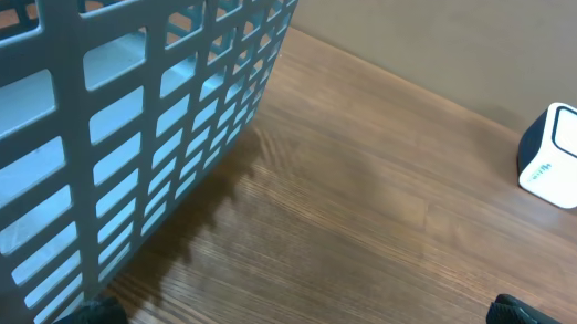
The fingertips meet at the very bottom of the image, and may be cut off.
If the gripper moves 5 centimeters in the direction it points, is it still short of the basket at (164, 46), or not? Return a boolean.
true

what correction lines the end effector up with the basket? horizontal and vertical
left: 5.3 centimeters / up: 6.1 centimeters

